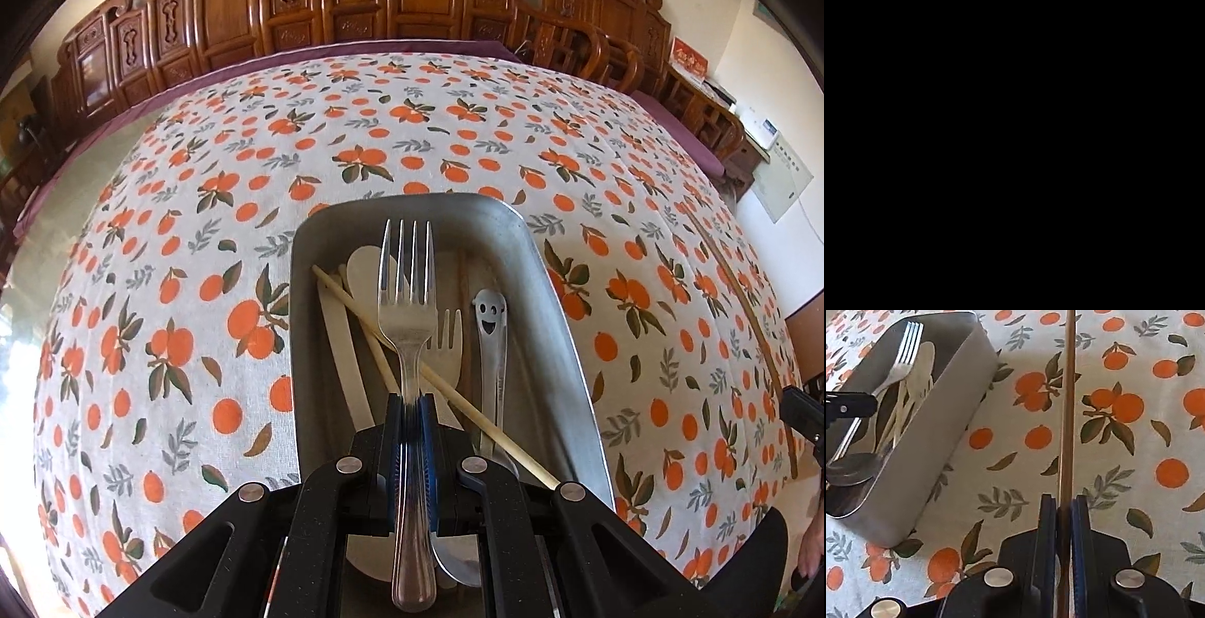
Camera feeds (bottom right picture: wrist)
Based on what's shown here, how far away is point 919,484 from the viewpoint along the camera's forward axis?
25.9 cm

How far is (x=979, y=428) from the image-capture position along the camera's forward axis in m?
0.294

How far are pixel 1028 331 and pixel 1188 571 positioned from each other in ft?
0.881

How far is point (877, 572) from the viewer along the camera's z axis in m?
0.252

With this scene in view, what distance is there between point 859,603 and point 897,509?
0.083 meters

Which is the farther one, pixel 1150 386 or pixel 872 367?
pixel 872 367

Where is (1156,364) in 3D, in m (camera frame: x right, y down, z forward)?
(0.112, -0.078, 0.264)

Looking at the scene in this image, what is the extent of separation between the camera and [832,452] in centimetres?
31.2

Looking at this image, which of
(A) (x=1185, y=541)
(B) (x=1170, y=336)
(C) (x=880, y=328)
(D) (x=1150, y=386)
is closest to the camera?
(A) (x=1185, y=541)

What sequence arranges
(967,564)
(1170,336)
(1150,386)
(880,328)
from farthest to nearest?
1. (880,328)
2. (1170,336)
3. (1150,386)
4. (967,564)

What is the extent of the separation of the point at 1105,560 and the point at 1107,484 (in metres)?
0.140

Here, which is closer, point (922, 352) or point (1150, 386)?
point (1150, 386)

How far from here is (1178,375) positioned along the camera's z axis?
25.0 centimetres

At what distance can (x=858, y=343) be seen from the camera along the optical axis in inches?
18.87

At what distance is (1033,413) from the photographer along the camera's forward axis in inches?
11.13

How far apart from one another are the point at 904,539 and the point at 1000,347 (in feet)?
0.667

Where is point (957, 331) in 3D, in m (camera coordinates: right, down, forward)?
(-0.059, -0.126, 0.331)

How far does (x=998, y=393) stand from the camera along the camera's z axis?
1.015 feet

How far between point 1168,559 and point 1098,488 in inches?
2.58

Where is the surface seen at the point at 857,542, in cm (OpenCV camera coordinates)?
(-13.2, 6.7, 27.6)

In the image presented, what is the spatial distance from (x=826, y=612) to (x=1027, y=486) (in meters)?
0.196

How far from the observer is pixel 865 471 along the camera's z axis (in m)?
0.262

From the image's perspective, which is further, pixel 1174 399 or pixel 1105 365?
pixel 1105 365
